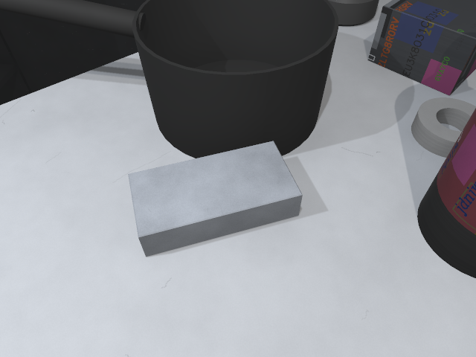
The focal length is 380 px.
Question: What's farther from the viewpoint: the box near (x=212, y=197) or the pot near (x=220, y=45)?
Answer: The pot is the more distant one.

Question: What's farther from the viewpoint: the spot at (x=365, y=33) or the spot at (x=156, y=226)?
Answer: The spot at (x=365, y=33) is the more distant one.

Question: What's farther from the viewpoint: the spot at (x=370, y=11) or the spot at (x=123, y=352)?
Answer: The spot at (x=370, y=11) is the more distant one.

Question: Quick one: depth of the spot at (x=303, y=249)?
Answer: Roughly 28.0 centimetres.

